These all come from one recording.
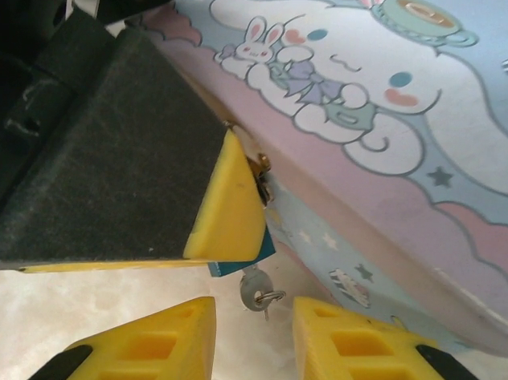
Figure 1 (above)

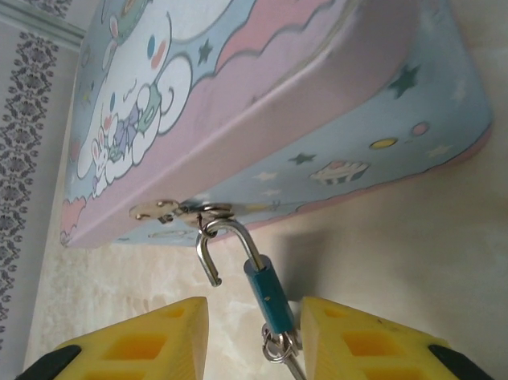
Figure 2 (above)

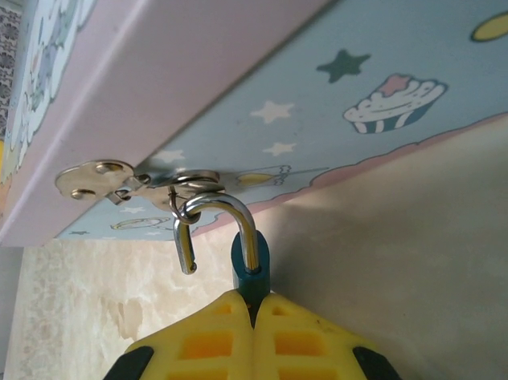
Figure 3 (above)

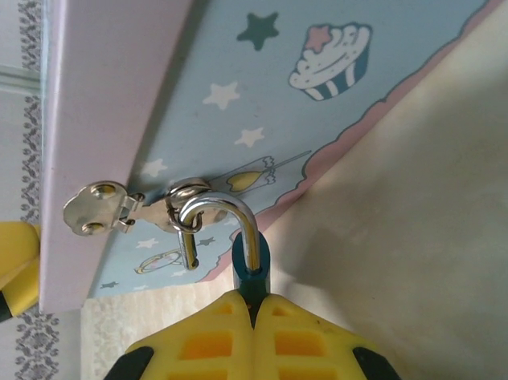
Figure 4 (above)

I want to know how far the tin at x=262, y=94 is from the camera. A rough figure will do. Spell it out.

six centimetres

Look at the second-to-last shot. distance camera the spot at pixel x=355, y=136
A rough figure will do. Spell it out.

seven centimetres

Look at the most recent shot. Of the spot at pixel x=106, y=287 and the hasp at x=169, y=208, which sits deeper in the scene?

the spot at pixel x=106, y=287

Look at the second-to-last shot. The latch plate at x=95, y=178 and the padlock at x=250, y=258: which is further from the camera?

the padlock

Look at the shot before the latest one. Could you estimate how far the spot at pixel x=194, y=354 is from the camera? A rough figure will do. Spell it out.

seven centimetres

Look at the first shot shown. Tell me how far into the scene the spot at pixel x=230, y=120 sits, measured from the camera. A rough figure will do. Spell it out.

ten centimetres

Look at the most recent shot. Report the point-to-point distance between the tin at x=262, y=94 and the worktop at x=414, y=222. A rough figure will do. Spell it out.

five centimetres

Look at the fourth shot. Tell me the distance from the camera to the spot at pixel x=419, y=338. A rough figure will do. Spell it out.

seven centimetres

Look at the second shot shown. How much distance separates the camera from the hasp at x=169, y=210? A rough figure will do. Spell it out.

ten centimetres

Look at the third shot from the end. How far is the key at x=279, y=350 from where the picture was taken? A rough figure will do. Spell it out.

thirteen centimetres

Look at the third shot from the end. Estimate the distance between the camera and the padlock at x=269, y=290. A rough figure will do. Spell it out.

twelve centimetres

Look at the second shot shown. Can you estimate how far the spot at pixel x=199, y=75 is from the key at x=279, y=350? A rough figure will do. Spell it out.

eleven centimetres

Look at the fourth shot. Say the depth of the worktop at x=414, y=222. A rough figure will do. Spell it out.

eight centimetres

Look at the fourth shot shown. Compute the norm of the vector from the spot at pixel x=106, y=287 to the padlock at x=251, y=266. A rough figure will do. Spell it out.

seven centimetres

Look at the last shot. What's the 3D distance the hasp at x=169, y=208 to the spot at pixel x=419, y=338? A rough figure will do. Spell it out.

seven centimetres

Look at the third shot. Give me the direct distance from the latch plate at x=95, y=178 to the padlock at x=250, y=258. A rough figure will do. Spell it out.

five centimetres

